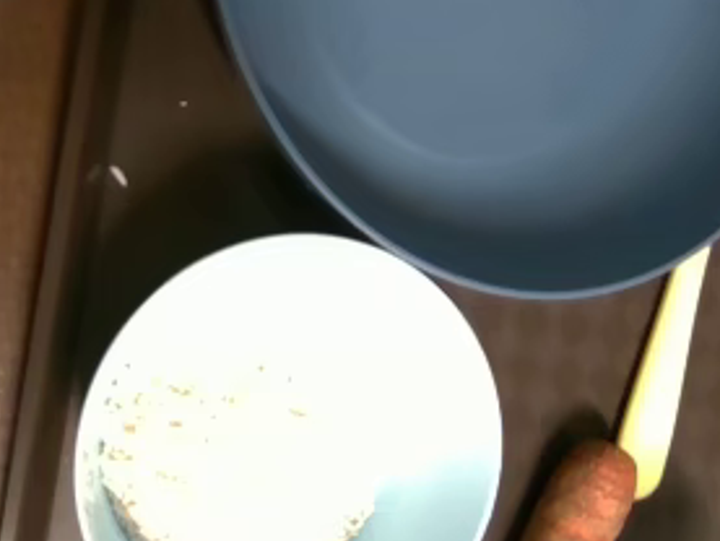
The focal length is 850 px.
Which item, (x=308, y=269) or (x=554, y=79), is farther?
(x=554, y=79)

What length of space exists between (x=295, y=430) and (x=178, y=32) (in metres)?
0.124

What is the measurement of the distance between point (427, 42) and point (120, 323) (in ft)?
0.439

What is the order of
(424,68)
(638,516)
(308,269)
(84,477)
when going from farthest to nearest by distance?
(638,516)
(424,68)
(308,269)
(84,477)

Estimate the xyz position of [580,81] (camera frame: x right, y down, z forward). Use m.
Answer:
(0.073, -0.063, 0.307)

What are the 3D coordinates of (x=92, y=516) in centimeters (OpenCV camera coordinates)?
(-7.0, 6.4, 21.0)

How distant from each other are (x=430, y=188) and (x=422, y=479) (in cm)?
9.3

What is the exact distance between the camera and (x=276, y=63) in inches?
10.08

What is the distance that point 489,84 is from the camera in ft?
0.968

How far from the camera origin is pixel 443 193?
0.284m

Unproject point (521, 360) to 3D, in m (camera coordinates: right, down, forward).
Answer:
(0.054, 0.031, 0.303)

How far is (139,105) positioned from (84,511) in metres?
0.118

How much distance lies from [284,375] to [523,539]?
107 mm

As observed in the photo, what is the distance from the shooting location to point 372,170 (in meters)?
0.274

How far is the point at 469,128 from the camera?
0.292 metres

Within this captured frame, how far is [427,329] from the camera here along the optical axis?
244 mm

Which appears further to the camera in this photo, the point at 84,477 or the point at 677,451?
the point at 677,451

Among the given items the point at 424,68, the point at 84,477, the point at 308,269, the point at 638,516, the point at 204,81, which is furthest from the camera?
the point at 638,516

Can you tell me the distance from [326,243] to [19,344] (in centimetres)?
9.5

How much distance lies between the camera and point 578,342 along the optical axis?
12.29 inches

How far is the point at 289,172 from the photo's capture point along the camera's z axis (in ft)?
0.873

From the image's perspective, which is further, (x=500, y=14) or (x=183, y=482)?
(x=500, y=14)

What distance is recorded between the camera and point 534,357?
305 mm
